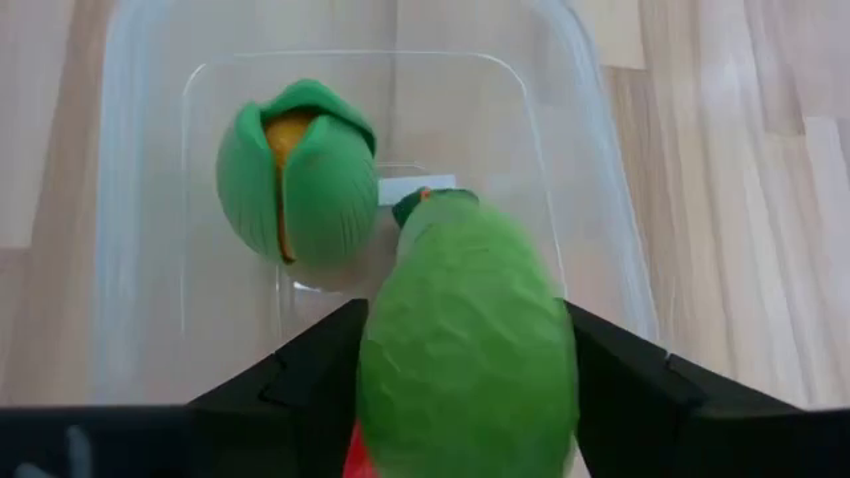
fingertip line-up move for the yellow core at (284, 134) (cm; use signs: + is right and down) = -4, -4
